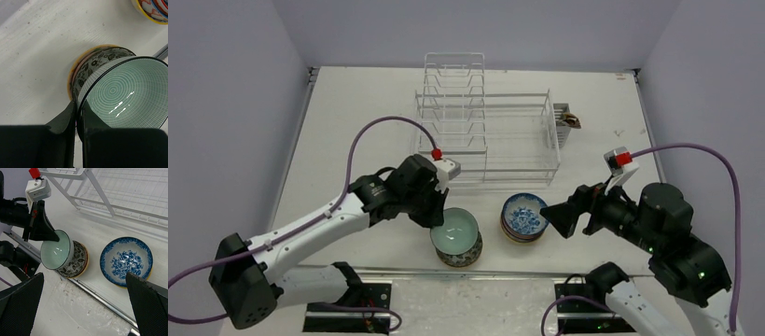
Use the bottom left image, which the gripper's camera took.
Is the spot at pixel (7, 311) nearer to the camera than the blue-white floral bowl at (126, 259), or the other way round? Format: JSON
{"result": "spot at pixel (7, 311)"}
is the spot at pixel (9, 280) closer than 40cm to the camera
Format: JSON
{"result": false}
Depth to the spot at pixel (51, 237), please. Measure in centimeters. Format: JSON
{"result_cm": 39.0}
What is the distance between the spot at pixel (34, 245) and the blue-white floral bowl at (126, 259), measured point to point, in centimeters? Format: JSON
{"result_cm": 44.1}
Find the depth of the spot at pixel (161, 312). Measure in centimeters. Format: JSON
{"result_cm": 7.7}
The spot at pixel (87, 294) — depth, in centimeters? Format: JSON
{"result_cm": 43.2}
